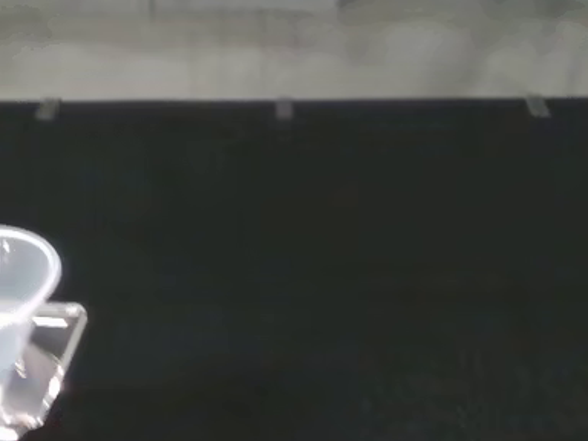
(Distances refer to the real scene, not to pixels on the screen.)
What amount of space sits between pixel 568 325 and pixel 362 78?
2.305 feet

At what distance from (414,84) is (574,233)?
1.933 feet

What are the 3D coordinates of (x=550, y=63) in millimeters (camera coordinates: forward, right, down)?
(1338, 360, -221)

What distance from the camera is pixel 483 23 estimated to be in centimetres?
129.0

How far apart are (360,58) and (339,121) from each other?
0.38 m

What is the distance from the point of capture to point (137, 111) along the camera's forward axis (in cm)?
98.1

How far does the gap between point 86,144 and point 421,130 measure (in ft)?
1.10

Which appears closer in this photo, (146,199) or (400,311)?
(400,311)

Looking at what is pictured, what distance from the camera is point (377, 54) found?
1.31 metres

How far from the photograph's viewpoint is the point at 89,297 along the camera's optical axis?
731 mm

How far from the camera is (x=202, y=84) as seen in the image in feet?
4.39

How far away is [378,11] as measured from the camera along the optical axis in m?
1.27

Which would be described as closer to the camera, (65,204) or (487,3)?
(65,204)

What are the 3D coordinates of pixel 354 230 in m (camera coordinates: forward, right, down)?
(0.803, 0.052, 0.009)

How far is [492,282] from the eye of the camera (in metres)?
0.74

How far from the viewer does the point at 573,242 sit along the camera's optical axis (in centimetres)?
78.8

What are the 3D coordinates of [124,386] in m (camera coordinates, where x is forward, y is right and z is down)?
(0.651, -0.118, 0.117)

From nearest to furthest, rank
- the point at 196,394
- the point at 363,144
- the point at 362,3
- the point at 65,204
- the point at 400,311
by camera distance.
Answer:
the point at 196,394
the point at 400,311
the point at 65,204
the point at 363,144
the point at 362,3

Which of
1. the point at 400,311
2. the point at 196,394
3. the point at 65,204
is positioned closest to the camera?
the point at 196,394

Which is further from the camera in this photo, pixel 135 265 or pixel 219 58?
pixel 219 58

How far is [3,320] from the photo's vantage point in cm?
37.1

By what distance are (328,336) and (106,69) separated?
747 millimetres

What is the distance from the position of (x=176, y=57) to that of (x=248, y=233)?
0.57m
